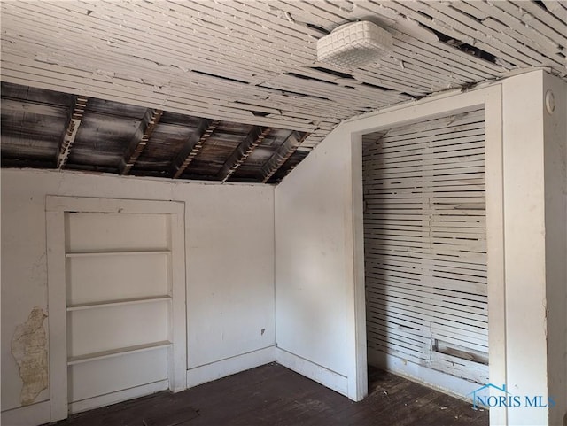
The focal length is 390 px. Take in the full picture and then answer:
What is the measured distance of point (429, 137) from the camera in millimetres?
3260

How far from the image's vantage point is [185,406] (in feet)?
10.0

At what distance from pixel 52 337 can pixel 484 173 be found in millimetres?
3423

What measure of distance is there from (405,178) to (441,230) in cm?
56

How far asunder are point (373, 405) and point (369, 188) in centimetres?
190

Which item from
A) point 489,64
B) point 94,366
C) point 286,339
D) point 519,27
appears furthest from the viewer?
point 286,339

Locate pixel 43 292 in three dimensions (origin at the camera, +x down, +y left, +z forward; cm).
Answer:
(58, 173, 281)

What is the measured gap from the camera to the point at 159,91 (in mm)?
2303

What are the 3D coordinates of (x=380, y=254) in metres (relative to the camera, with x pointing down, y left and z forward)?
(0.40, -0.93, 3.73)

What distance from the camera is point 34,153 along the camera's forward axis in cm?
273

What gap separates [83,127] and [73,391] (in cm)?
198

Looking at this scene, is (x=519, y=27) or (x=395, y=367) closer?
(x=519, y=27)

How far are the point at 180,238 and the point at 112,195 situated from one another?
2.15 ft

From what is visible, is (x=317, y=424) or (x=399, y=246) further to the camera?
(x=399, y=246)

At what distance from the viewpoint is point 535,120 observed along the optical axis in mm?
2057

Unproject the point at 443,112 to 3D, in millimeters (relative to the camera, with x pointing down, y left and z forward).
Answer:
(-644, -1029, 2508)

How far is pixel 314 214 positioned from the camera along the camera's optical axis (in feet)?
11.5

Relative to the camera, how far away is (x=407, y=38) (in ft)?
5.67

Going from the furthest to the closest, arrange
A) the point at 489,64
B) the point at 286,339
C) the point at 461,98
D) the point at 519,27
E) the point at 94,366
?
the point at 286,339 → the point at 94,366 → the point at 461,98 → the point at 489,64 → the point at 519,27

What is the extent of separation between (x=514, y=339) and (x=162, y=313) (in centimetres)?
266

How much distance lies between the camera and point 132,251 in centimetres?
324

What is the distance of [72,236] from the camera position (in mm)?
3025

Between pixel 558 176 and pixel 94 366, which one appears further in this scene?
pixel 94 366
